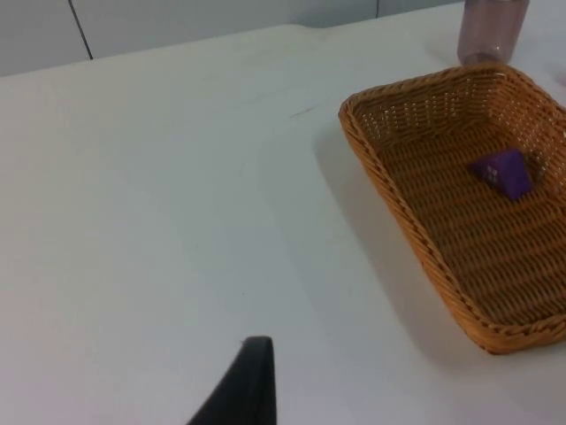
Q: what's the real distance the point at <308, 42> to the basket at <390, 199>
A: 36.1 centimetres
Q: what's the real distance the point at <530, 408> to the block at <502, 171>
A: 21.7 centimetres
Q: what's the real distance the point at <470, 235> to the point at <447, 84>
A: 16.9 centimetres
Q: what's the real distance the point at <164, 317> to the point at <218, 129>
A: 25.0 centimetres
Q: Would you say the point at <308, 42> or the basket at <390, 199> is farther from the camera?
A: the point at <308, 42>
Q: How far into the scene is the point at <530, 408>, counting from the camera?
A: 39.7 centimetres
